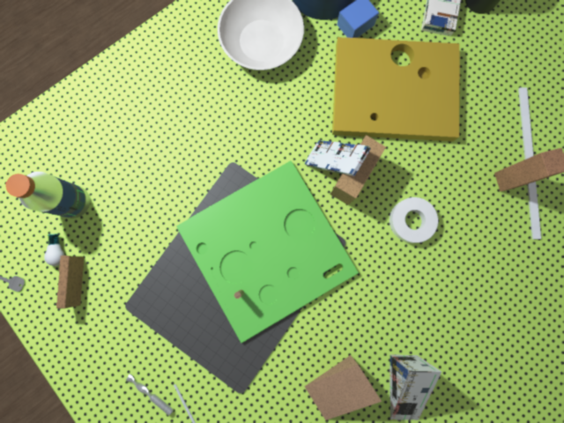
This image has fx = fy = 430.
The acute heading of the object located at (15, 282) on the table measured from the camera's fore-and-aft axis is 69 deg.
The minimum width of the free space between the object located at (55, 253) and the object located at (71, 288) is 0.012 m.
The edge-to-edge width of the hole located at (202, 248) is 0.018 m.
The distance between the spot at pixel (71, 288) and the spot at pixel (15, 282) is 0.106 m.
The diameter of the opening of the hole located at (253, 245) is 0.013 m.
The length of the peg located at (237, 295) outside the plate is 0.054 m.
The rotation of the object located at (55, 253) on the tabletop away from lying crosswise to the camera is 83 deg.
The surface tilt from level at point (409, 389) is 47 deg.
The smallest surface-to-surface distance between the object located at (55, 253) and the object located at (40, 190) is 0.027 m.
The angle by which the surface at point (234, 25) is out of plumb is 44 deg.
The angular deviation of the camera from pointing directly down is 7 deg.
